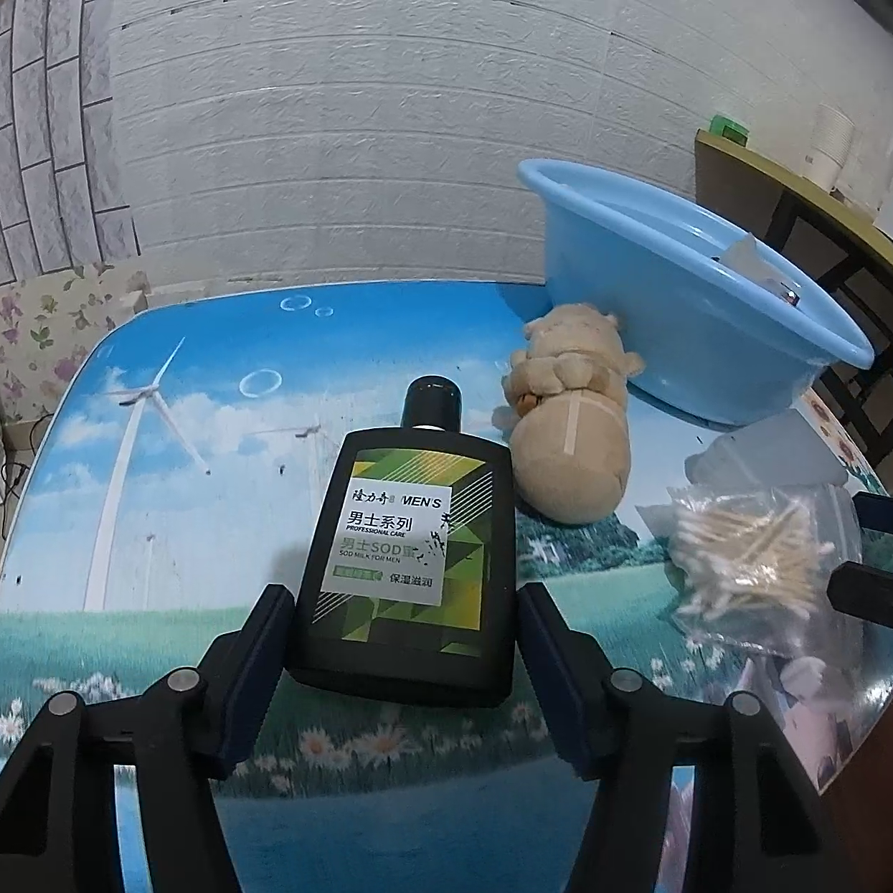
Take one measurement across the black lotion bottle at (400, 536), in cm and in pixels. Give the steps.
Real size ≈ 5.9 cm
Edge pixels: (317, 523), (514, 554)
Apparent size = sqrt((514 - 317)^2 + (554 - 523)^2) = 199 px
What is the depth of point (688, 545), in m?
0.14
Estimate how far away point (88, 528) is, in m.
0.14
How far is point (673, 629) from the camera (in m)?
0.13
